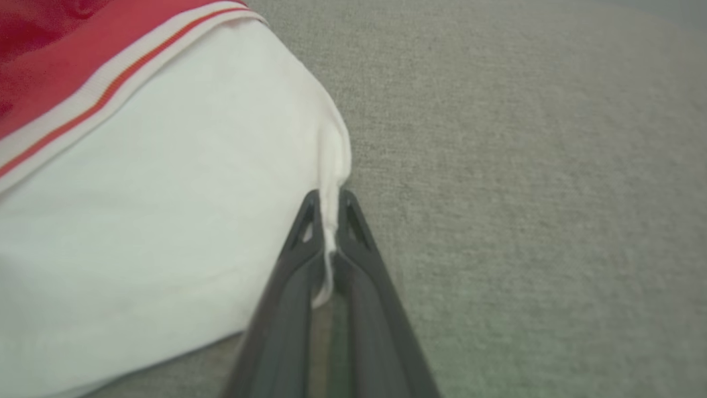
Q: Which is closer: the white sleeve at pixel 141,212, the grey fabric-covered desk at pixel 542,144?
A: The white sleeve.
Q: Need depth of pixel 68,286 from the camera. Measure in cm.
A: 8.2 cm.
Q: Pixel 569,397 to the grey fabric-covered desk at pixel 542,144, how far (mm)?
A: 89 mm.
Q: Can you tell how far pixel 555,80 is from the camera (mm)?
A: 158 mm.
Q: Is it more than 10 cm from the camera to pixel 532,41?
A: Yes.
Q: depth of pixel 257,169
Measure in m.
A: 0.109 m.
